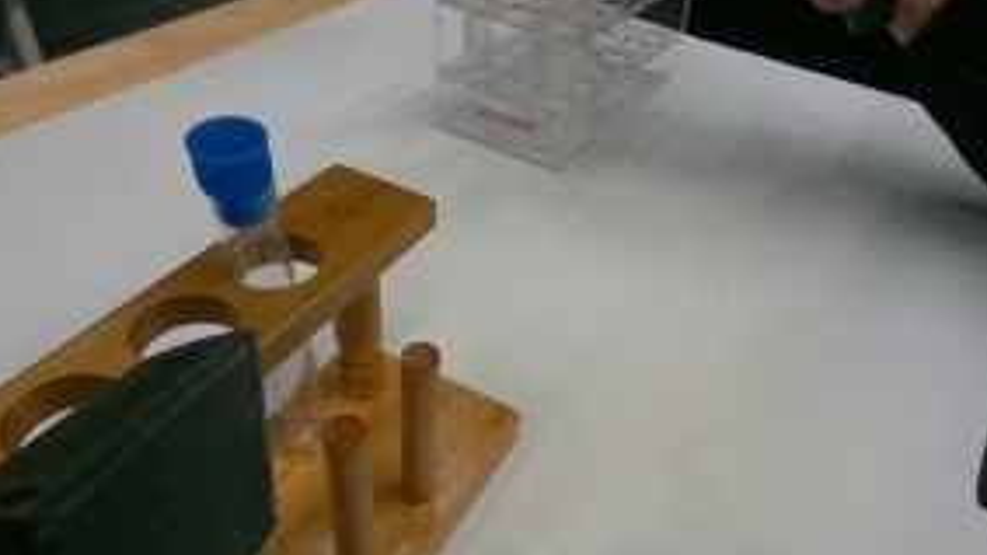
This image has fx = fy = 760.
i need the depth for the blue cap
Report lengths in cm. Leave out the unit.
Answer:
15.4
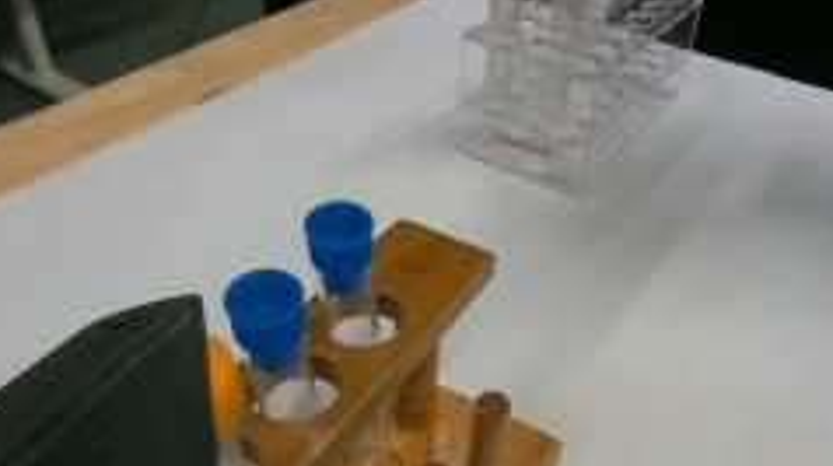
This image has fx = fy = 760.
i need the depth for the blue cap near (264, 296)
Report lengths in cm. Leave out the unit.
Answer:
16.0
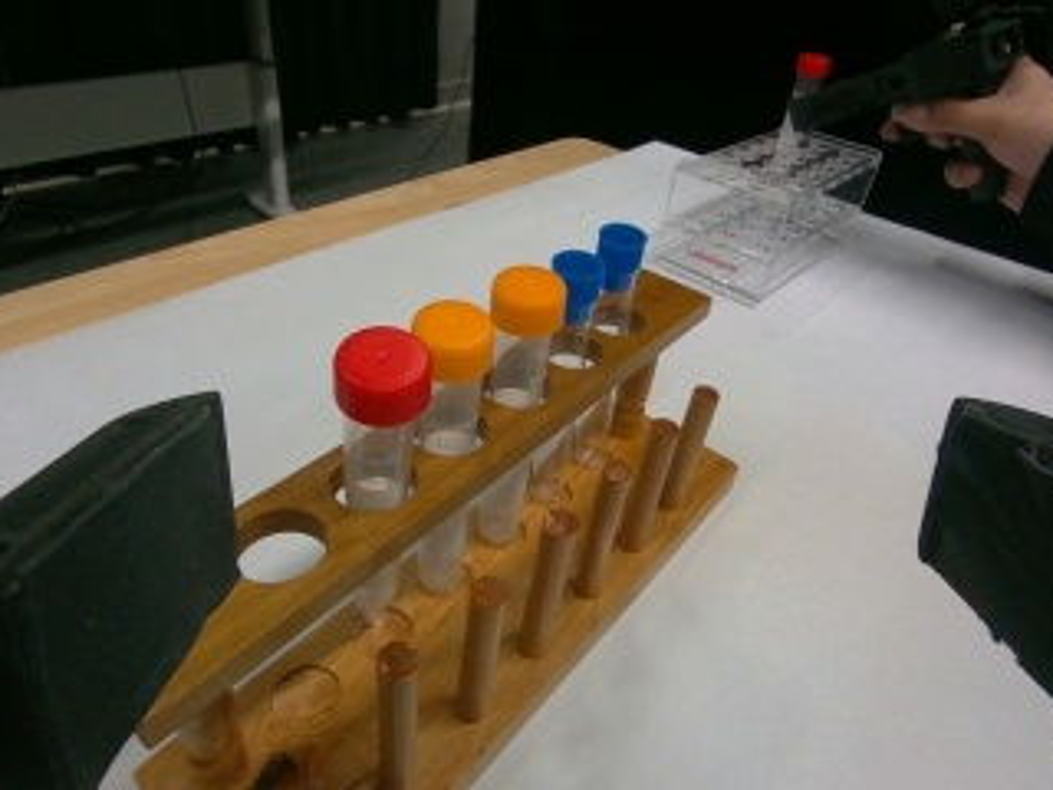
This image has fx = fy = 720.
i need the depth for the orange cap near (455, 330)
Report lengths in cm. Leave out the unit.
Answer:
17.4
